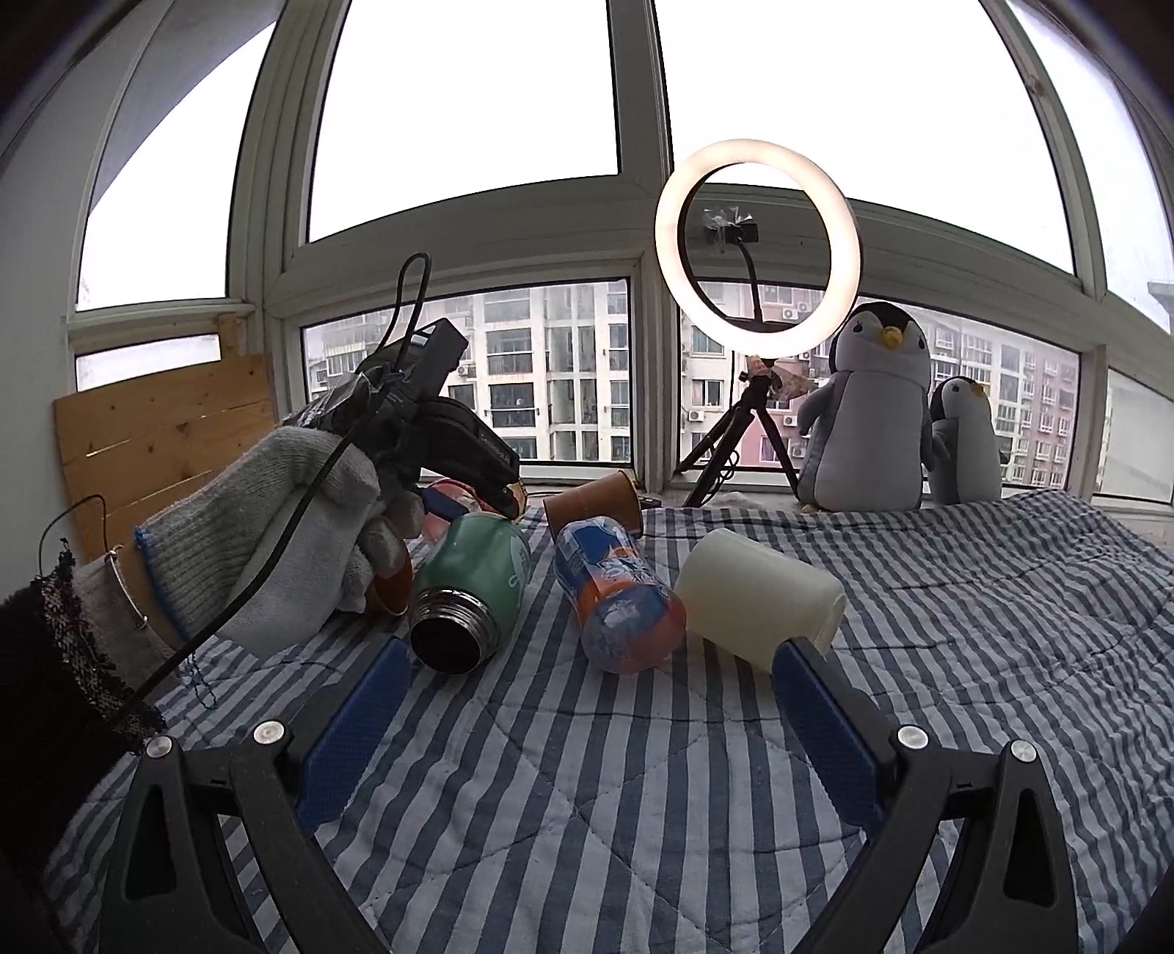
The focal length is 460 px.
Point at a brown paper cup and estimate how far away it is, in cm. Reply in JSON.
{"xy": [613, 498], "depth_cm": 42.8}
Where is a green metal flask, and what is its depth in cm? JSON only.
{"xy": [467, 594], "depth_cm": 26.8}
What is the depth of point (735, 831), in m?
0.157
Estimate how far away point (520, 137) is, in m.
0.513
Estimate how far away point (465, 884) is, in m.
0.134
